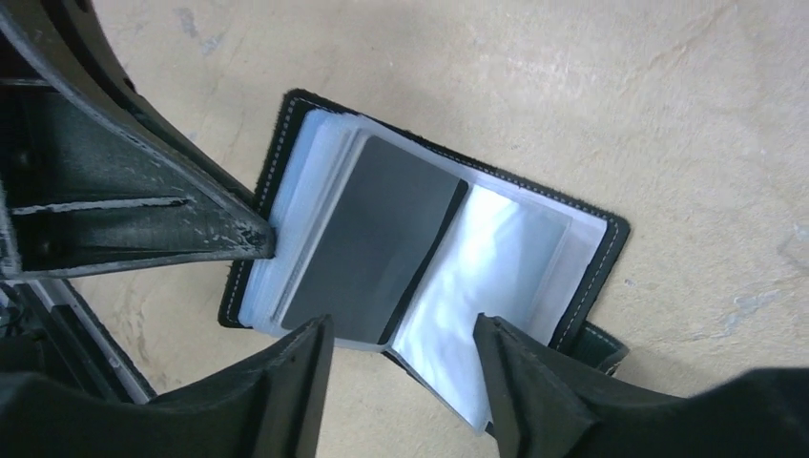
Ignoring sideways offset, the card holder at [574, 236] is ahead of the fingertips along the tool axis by 0.037 metres.
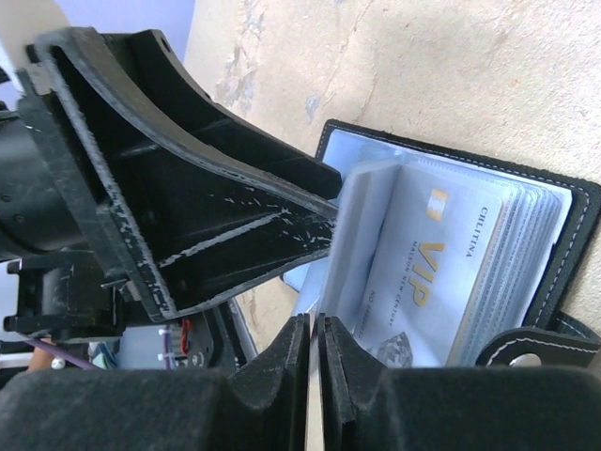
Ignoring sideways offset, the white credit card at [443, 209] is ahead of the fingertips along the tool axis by 0.031 metres.
